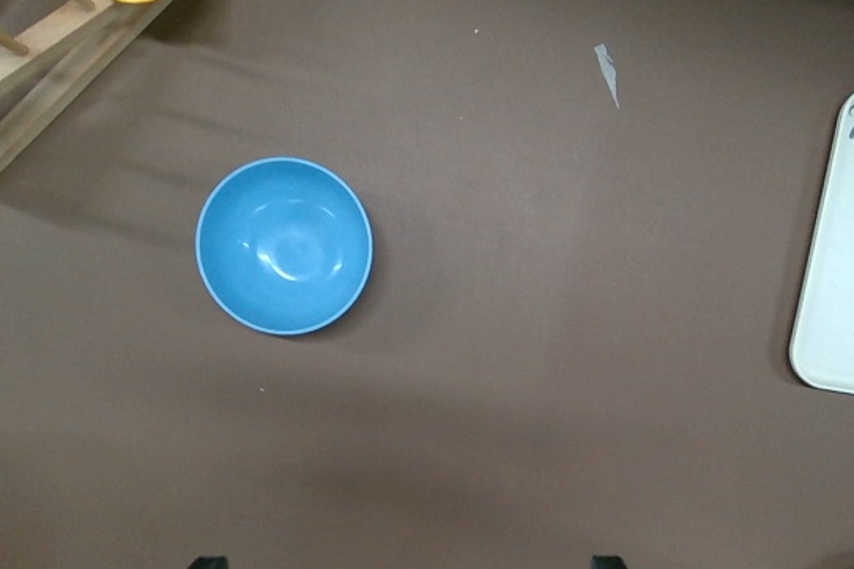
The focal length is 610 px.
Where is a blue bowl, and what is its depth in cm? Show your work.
Pixel: (282, 246)
Edges: (196, 247), (374, 247)
Size in pixels = 374 - 196 = 178 px
Physical size: about 13.4 cm
Depth = focal length * physical size / size in pixels = 610 * 13.4 / 178 = 45.9 cm
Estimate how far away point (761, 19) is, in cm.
51.0
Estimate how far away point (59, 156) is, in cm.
50.4
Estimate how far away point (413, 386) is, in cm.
52.9
